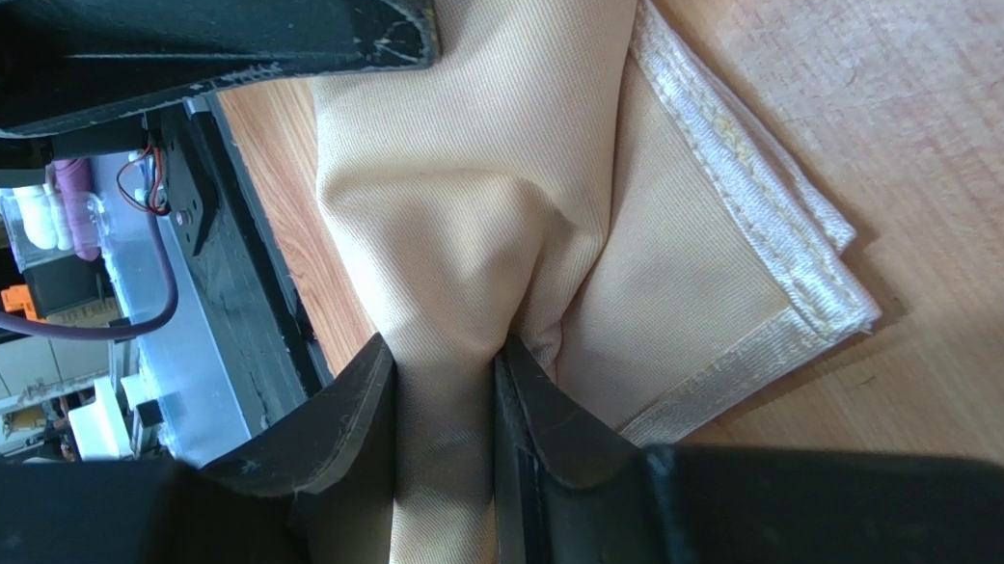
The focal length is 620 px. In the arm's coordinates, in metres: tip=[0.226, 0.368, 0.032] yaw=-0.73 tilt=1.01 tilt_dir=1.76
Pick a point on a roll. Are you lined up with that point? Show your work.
Roll: pixel (444, 377)
Where the gripper would land if lowered straight down: (503, 322)
Offset right in the picture ≈ 0.023 m (measured in the arm's xy plane; from this camera angle, the point appears left of the landing spot)
Offset up in the picture ≈ 0.007 m (measured in the arm's xy plane; from this camera angle, the point appears below the landing spot)
Picture right, in the arm's axes = (cos(yaw), sin(yaw)) = (cos(-0.73), sin(-0.73)) = (0.745, -0.667)
Picture up, in the arm's axes = (-sin(yaw), cos(yaw)) = (0.667, 0.745)
Move = offset right × picture right + offset up × picture up = 0.023 × (0.745, -0.667) + 0.007 × (0.667, 0.745) = (0.022, -0.010) m
Goal = tip + move = (0.226, 0.368) + (0.022, -0.010) = (0.248, 0.358) m
Length of the move = √(0.022² + (-0.010)²) = 0.024 m
Lined up (within 0.02 m)? 0.024 ≥ 0.02, so no
